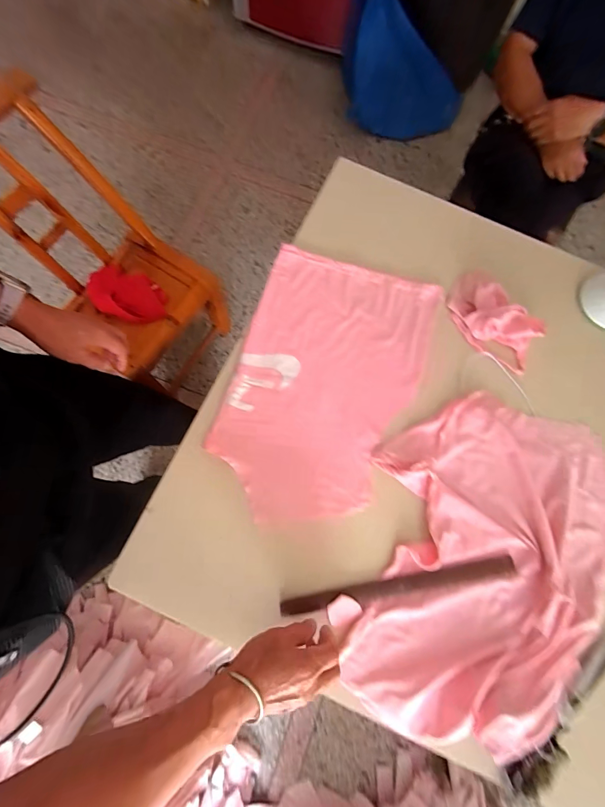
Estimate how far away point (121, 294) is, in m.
0.87
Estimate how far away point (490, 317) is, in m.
0.53
